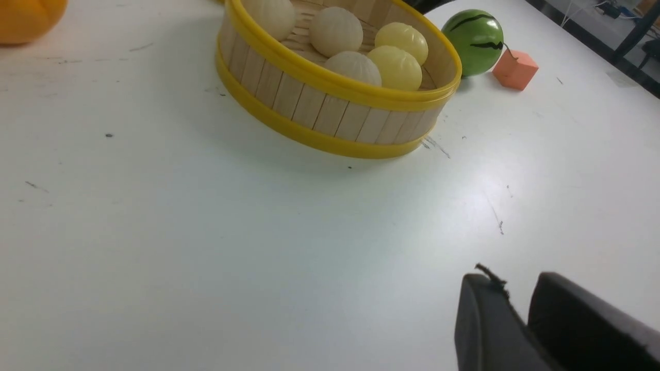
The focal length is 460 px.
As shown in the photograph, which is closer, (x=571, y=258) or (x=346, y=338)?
(x=346, y=338)

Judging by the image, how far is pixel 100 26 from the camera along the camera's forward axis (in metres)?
0.392

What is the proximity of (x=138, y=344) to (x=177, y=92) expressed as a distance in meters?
0.210

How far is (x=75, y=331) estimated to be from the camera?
222 millimetres

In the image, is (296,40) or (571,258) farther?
(296,40)

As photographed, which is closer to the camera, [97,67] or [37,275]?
[37,275]

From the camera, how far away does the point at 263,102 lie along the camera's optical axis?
1.223ft

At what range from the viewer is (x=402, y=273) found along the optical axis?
0.320m

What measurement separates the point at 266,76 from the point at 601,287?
322 mm

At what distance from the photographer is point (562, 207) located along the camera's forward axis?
0.455 m

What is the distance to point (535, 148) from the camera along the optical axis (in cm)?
52.4

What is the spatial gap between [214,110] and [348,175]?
11.9 cm

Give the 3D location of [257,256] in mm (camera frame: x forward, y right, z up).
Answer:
(287, -47, -40)

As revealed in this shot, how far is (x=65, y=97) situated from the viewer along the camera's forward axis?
0.323 m

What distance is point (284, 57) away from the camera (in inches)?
13.48

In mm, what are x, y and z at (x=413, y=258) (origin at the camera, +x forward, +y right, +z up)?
(334, 58, -48)

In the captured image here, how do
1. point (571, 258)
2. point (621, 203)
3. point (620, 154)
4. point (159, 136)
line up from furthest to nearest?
point (620, 154)
point (621, 203)
point (571, 258)
point (159, 136)

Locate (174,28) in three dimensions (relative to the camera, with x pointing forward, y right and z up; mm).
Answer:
(430, -145, 150)

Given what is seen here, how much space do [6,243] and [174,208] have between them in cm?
8.7

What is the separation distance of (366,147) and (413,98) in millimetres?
56

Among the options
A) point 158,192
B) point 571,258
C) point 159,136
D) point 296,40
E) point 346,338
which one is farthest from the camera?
point 296,40

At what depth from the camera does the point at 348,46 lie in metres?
0.425

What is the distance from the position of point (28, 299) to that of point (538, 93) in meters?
0.627
